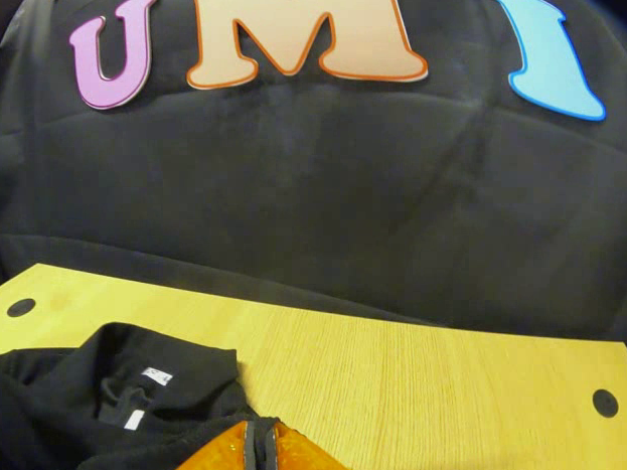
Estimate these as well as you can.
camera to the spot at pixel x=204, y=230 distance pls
About 58.0 cm.
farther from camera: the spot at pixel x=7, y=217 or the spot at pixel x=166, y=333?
The spot at pixel x=7, y=217.
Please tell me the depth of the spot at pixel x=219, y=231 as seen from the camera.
About 57.3 cm.
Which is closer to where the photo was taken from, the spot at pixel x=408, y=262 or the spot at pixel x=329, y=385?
The spot at pixel x=329, y=385.
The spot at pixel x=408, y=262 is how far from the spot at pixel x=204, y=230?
About 35.5 cm.
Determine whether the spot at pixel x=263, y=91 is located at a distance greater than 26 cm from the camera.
Yes.
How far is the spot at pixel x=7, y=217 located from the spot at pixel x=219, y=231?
About 78.0 cm.
